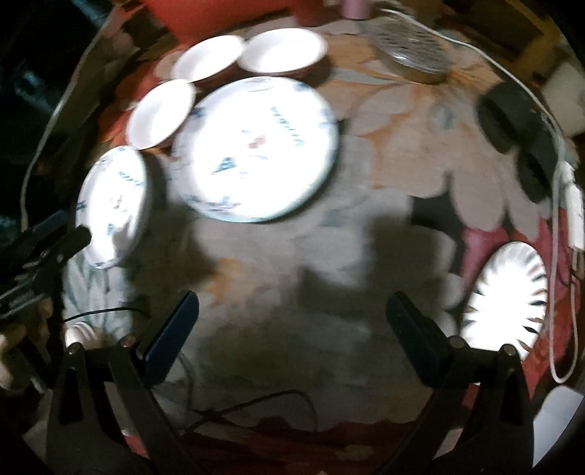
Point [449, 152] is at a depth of 8.9 inches.
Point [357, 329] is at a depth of 8.8 inches.
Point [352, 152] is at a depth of 9.6 inches.
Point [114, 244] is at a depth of 10.6 inches.
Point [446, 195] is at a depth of 8.7 inches.
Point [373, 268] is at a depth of 9.0 inches.
